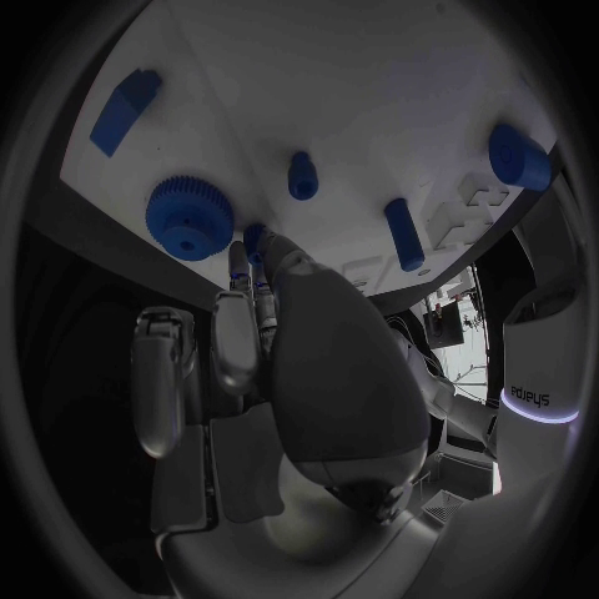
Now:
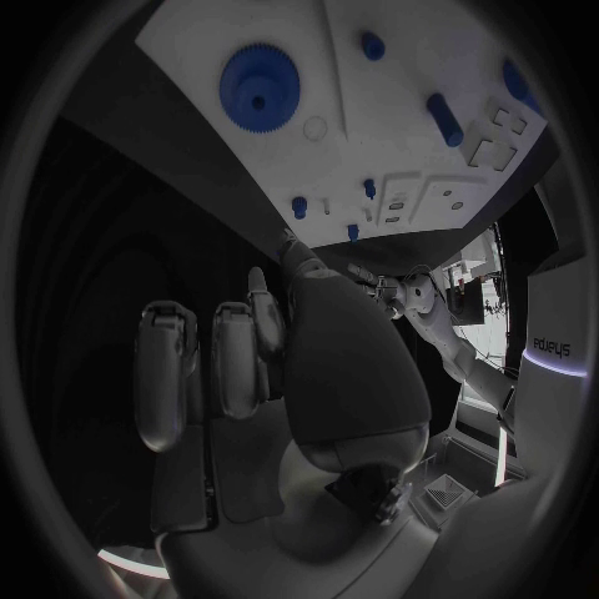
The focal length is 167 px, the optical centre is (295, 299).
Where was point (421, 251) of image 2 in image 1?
[391, 302]
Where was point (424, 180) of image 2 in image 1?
[387, 261]
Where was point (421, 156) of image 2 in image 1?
[382, 245]
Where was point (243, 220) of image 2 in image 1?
[206, 303]
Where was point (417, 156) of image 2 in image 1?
[377, 246]
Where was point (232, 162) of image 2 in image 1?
[183, 268]
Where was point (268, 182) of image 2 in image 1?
[222, 282]
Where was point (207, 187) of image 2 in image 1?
[165, 283]
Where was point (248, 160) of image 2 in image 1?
[198, 268]
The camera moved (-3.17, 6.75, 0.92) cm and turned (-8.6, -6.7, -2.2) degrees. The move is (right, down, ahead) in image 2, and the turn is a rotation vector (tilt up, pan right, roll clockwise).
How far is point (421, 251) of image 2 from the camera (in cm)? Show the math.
Same point in image 1: (391, 302)
Lens distortion: too large to triangulate
Depth by eye ~ 39.9 cm
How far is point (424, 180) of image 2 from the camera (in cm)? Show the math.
Same point in image 1: (387, 261)
Lens distortion: too large to triangulate
Depth by eye ~ 16.7 cm
